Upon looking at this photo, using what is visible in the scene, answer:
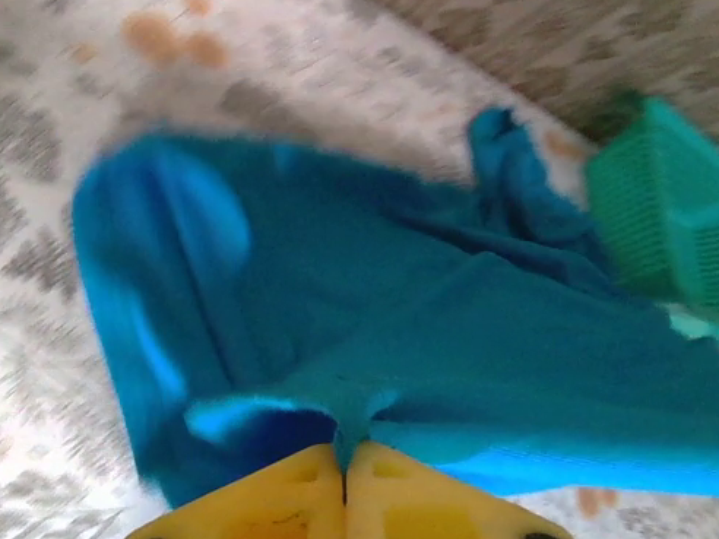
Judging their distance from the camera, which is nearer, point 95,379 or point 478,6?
point 95,379

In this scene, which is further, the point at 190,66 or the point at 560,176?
the point at 560,176

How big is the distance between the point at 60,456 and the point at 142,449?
4.0 cm

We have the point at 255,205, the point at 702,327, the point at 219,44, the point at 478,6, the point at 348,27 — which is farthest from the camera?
the point at 702,327

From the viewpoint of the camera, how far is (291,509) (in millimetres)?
71

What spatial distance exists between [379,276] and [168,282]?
0.491 feet

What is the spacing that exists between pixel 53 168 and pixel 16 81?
5.6 centimetres

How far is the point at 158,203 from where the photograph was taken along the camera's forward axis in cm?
33.6

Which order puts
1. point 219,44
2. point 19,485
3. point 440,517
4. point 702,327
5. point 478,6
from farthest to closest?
1. point 702,327
2. point 478,6
3. point 219,44
4. point 19,485
5. point 440,517

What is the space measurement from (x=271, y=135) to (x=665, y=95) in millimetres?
528

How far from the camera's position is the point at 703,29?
23.70 inches

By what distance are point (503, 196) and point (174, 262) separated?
36.3 centimetres

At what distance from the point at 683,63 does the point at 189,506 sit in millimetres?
743

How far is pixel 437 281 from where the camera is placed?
1.397 feet

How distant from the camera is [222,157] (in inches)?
14.81

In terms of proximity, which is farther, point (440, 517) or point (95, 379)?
point (95, 379)

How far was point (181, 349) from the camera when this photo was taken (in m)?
0.308

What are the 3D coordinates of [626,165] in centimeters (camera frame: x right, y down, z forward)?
(30.8, -12.0, 66.8)

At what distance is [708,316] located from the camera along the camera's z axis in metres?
0.632

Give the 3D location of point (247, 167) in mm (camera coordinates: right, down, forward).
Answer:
(-77, -70, 386)

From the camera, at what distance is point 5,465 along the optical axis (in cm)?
27.1

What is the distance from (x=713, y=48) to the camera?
627 millimetres

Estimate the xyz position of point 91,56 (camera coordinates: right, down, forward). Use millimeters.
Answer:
(-171, -136, 353)
